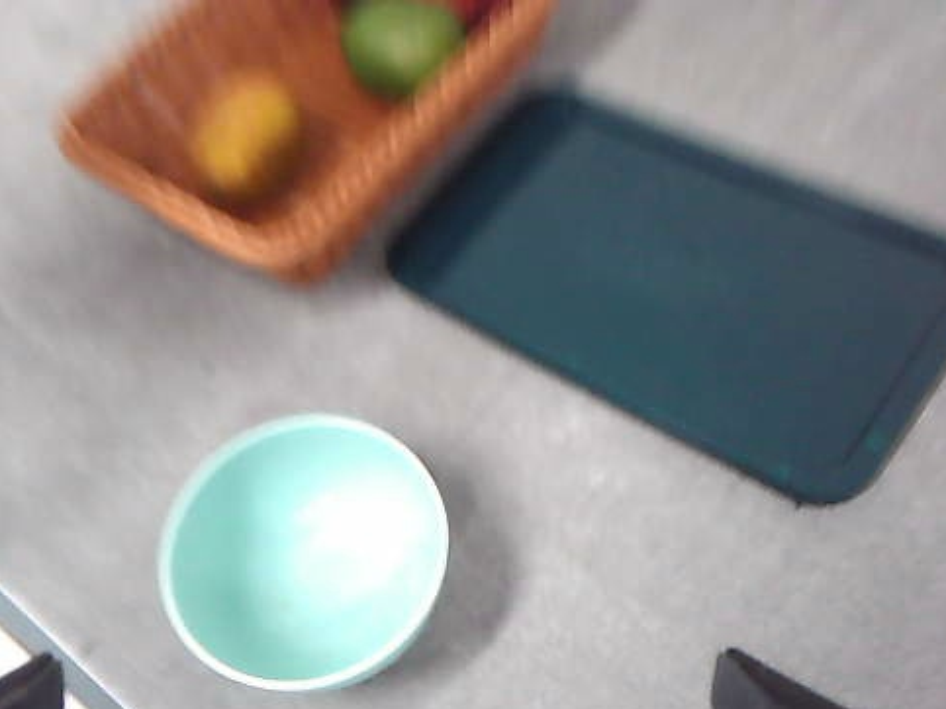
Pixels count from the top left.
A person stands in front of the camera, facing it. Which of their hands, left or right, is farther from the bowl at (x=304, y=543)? left
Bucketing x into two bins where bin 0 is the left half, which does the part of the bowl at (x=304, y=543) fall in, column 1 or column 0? column 0
